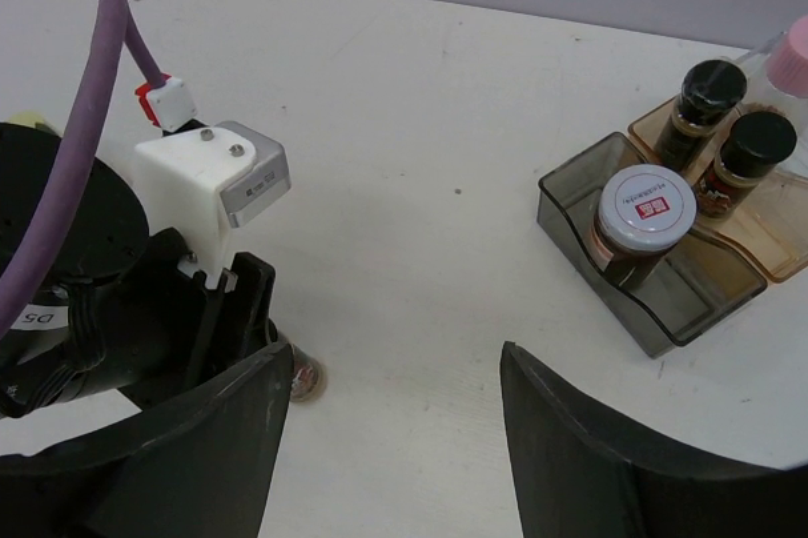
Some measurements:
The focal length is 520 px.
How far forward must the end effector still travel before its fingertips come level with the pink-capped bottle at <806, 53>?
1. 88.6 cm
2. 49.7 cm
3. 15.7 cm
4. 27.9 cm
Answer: 4. 27.9 cm
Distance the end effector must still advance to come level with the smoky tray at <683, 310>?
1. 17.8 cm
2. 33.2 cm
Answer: 1. 17.8 cm
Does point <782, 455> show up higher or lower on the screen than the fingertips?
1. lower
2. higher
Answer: 1. lower
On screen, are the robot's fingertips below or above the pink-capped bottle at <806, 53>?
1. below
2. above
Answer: 1. below
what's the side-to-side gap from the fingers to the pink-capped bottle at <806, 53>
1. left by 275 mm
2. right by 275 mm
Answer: 2. right by 275 mm
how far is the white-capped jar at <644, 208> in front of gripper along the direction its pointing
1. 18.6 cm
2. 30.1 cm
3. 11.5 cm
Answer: 1. 18.6 cm
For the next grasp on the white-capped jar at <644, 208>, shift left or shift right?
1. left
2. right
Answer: 2. right
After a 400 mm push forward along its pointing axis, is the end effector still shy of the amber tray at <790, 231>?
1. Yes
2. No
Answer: 2. No
